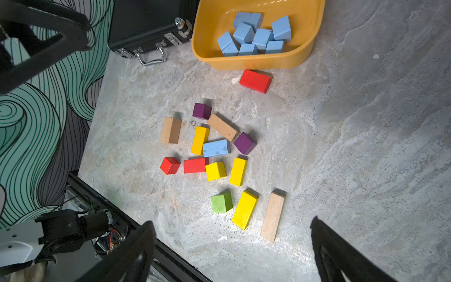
If the yellow bar @ 201,136 had to go to where the purple cube @ 243,143 is, what would the move be in the camera's left/right, up/down and forward/back directions? Use inches. Round it.
right 4 inches, down 1 inch, back 2 inches
Tell me whether the yellow bar needs to go down or up in the image to reach the green cube @ 221,200.
down
Is the yellow bin @ 216,12 to be moved right or left in the image to line up with the gripper, which stays still?
right
